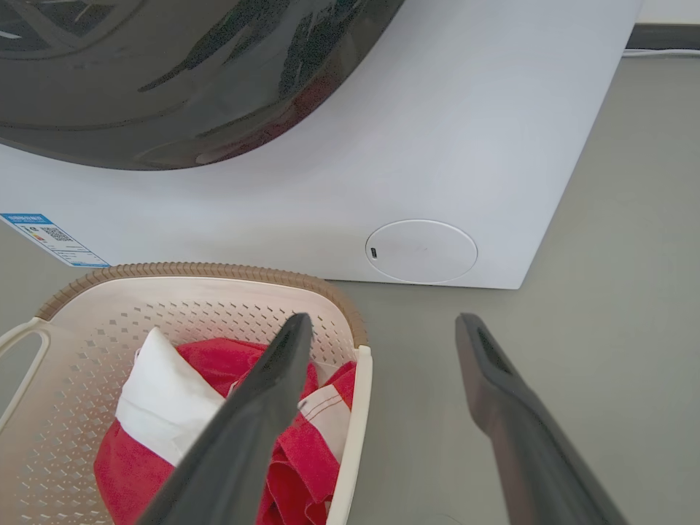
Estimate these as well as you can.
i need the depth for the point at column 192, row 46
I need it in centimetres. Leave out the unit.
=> 19.4
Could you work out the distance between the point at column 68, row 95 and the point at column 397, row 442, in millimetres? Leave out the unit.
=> 383
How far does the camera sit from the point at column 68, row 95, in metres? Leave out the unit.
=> 0.238
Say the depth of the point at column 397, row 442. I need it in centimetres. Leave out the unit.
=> 34.3
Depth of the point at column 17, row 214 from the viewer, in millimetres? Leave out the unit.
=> 426
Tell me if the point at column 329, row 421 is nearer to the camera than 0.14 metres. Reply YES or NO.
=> NO
